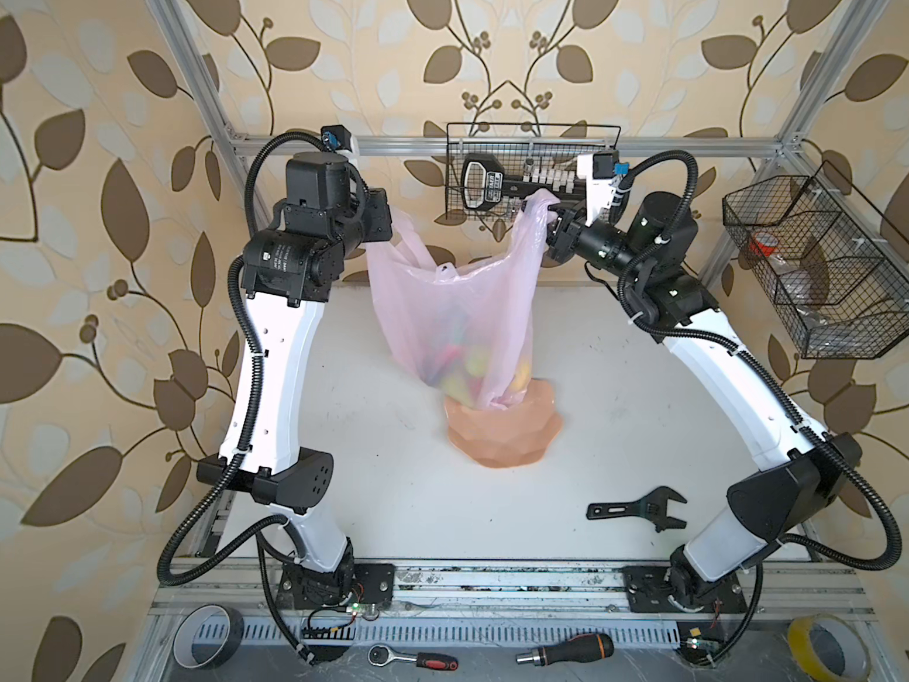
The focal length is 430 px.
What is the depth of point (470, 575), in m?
0.77
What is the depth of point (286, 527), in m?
0.53
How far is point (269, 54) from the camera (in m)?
0.82
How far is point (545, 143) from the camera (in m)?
0.91
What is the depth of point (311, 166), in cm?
42.8
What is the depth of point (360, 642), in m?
0.71
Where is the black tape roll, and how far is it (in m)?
(204, 636), 0.717 m
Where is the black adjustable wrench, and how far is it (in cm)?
(654, 504), 83.4 cm
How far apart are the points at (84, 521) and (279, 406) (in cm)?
45.3
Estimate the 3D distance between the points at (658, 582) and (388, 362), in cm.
62.8
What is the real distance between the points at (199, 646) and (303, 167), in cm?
78.0
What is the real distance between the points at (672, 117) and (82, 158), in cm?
102.9
